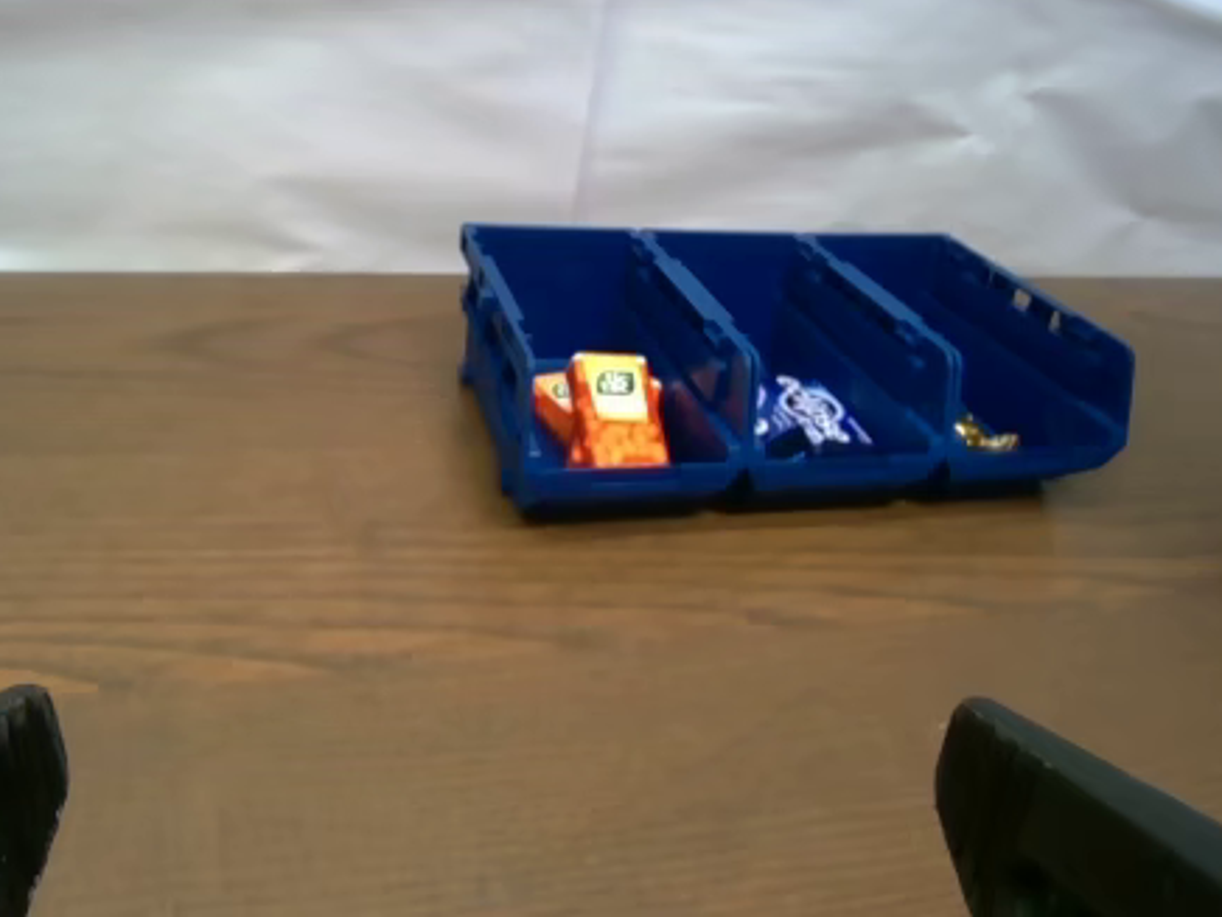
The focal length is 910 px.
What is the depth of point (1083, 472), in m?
0.440
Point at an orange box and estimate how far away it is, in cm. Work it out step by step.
Location: (618, 394)
Opposite edges: (573, 410), (660, 410)
Span in pixels = 660 - 573 = 87 px
Actual span ~ 4.0 cm
Distance from the camera = focal length * actual span / span in pixels = 910 * 4.0 / 87 = 41.8 cm
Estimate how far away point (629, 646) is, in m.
0.345
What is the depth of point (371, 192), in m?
0.591
